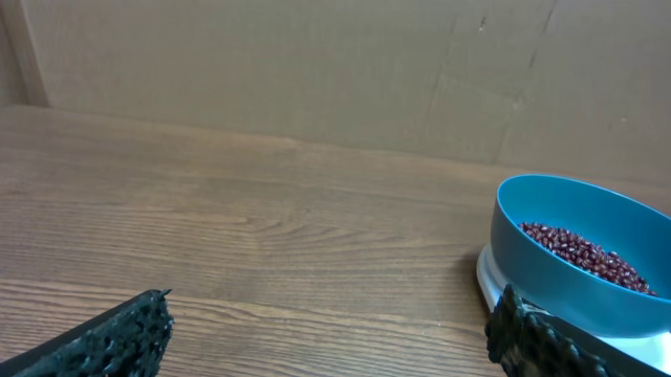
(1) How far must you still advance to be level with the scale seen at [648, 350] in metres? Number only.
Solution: 0.122
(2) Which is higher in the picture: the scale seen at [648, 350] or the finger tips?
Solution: the finger tips
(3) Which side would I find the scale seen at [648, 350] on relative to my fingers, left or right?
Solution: right
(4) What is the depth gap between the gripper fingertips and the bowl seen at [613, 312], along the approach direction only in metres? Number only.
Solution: 0.100
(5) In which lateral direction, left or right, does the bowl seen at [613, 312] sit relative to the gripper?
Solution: right
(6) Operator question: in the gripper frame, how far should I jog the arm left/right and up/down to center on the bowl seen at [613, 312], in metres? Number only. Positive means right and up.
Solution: [0.191, -0.105]
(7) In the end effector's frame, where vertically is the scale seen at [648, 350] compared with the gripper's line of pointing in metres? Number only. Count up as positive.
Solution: -0.169
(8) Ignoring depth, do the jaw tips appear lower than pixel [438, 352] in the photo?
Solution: no
